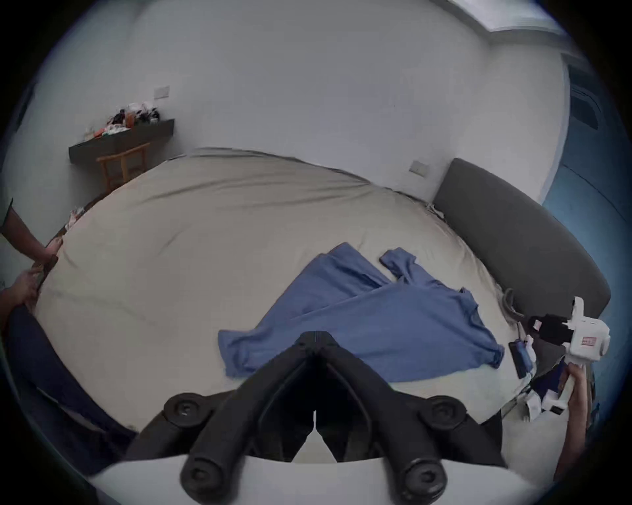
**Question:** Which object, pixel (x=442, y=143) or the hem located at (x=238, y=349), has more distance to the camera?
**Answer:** pixel (x=442, y=143)

